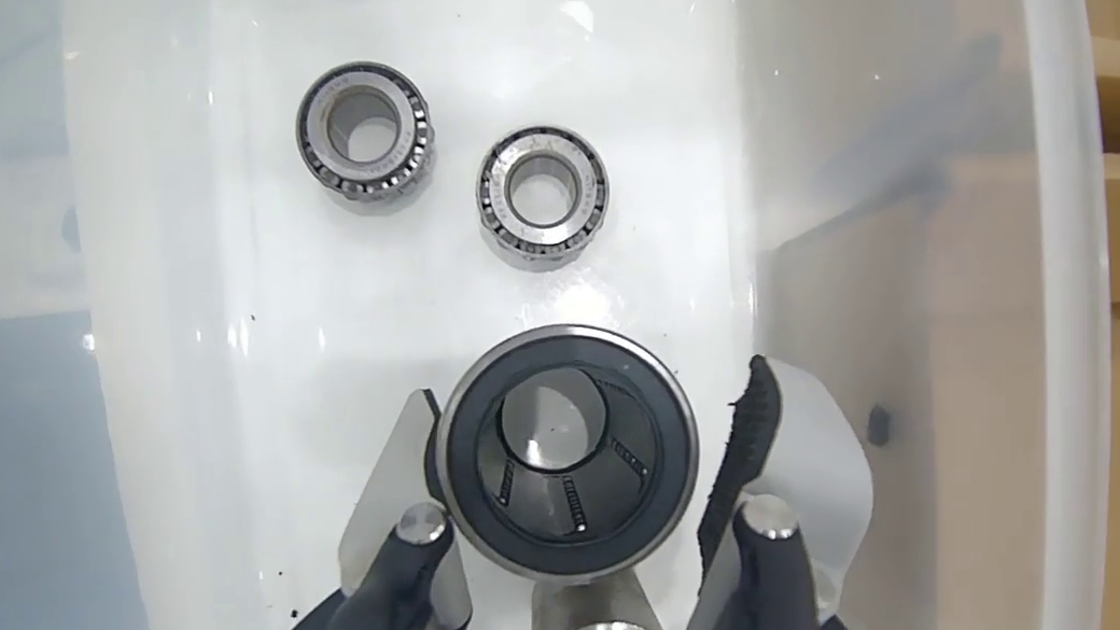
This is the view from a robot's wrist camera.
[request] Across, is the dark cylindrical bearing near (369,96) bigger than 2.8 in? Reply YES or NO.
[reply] NO.
